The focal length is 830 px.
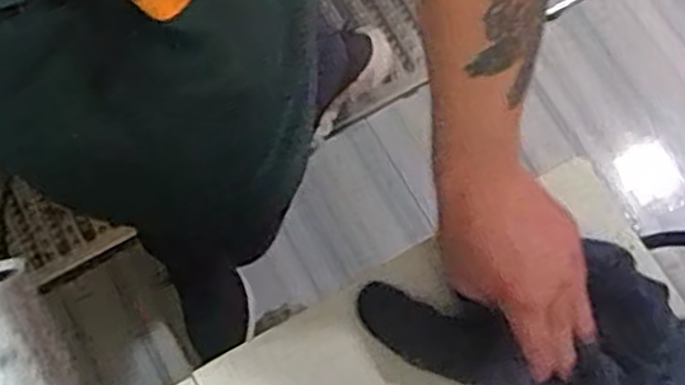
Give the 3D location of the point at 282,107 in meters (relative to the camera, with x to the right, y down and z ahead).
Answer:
(-0.044, -0.064, 0.620)

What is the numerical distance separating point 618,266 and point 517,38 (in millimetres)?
230

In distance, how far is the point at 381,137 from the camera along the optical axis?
146.6 centimetres

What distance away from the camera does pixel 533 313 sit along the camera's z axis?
1.775 feet

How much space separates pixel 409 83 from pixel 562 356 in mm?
946

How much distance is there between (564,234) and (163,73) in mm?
286

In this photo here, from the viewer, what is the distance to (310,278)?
1374 mm

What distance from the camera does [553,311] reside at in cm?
56.3

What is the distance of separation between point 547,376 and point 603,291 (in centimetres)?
7.5

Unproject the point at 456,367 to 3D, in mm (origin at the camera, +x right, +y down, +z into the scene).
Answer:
(82, 125, 593)

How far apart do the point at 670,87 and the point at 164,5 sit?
1.233 m

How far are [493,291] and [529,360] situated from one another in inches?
2.54

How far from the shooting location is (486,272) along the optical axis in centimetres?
55.0

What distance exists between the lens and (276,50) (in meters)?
0.560

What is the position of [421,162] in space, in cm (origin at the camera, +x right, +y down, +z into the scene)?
(14.2, -5.5, 146.8)

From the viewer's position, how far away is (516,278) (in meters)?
0.539

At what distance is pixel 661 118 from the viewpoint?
4.757 ft

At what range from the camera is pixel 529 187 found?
55.6 centimetres
